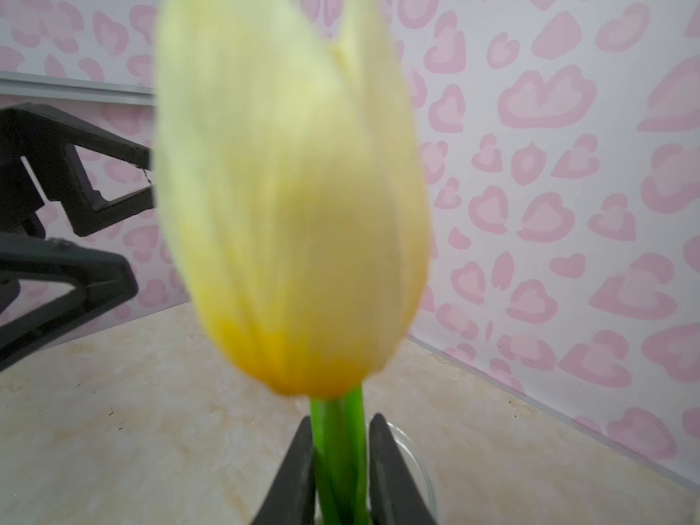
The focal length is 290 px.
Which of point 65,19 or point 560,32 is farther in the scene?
point 65,19

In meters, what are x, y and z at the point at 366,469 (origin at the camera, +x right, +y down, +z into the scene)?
(0.004, 0.052, 0.078)

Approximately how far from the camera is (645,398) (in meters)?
0.36

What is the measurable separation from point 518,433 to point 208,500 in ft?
1.19

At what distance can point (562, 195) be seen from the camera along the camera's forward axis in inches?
14.69

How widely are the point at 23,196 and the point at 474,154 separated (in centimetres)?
46.7

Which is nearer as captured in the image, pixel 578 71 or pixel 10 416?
pixel 578 71

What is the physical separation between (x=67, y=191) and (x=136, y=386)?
36.6cm

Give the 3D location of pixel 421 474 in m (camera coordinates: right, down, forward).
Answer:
(0.077, 0.216, 0.321)

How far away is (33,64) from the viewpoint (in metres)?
0.46

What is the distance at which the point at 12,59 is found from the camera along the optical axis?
442mm

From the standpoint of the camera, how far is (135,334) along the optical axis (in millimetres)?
533

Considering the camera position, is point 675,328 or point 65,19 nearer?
point 675,328

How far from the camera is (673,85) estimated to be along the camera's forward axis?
296 mm

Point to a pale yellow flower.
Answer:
(291,204)

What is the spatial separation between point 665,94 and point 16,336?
49.7cm

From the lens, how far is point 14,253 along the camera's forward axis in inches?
2.98

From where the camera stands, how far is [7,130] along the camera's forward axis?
0.448 ft
